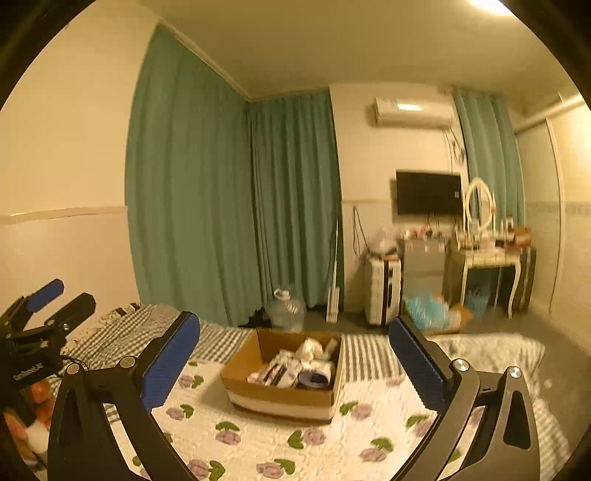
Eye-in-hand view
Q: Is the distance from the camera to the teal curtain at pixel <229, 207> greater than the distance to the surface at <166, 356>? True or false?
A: True.
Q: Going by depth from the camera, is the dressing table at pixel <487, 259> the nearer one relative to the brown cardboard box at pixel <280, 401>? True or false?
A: False.
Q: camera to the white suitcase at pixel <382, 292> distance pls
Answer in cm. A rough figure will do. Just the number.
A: 178
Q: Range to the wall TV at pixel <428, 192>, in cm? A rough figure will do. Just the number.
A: 188
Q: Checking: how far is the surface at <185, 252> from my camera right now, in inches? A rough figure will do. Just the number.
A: 53
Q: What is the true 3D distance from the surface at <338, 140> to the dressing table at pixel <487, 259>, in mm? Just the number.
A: 1859
